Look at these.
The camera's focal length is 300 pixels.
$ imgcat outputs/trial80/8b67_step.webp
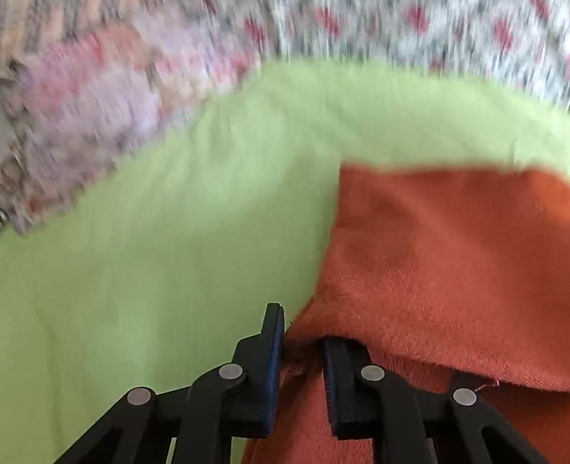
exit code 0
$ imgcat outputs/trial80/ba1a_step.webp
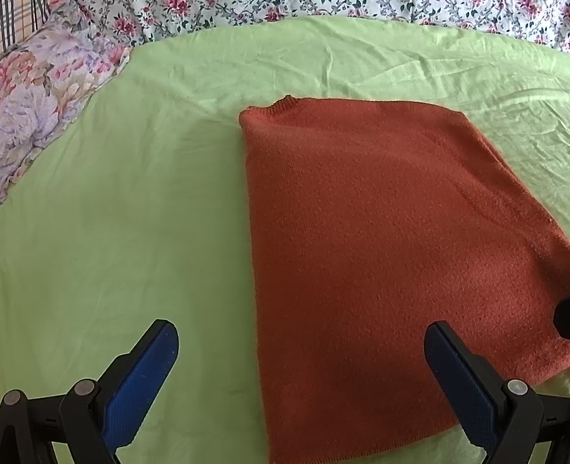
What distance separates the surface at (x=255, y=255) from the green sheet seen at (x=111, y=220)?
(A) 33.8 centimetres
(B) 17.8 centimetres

(B)

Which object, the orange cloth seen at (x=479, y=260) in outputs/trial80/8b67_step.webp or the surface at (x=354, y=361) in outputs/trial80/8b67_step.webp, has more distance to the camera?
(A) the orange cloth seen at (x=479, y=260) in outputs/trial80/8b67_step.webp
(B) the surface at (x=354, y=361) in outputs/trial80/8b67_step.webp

(A)

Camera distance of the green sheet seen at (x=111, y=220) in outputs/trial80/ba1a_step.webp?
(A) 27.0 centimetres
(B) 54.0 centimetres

(A)

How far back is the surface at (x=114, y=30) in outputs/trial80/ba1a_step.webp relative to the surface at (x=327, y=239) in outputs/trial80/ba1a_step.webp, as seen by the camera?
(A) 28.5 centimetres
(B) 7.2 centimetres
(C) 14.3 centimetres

(A)

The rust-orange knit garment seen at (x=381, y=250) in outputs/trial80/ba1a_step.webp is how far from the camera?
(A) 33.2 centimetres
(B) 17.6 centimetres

(B)

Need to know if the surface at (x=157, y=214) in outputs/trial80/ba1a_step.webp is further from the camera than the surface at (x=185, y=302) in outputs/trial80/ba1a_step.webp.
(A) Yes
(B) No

(A)

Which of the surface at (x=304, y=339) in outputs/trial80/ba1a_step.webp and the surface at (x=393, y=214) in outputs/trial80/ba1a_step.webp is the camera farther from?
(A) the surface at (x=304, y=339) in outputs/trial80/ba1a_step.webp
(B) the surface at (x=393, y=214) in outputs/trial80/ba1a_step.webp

(B)

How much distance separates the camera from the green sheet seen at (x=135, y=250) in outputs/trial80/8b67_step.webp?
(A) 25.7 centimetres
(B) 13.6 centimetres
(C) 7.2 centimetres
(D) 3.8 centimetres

(A)

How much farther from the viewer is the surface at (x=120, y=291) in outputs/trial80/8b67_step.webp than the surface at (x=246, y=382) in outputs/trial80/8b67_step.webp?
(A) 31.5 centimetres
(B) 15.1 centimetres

(B)

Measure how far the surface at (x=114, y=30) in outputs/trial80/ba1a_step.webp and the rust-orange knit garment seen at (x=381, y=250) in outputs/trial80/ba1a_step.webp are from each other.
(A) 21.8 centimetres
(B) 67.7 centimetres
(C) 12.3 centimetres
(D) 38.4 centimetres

(B)

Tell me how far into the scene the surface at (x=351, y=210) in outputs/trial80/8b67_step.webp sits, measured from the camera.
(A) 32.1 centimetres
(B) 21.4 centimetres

(B)

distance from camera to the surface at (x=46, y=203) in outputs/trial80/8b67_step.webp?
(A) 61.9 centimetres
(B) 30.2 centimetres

(B)

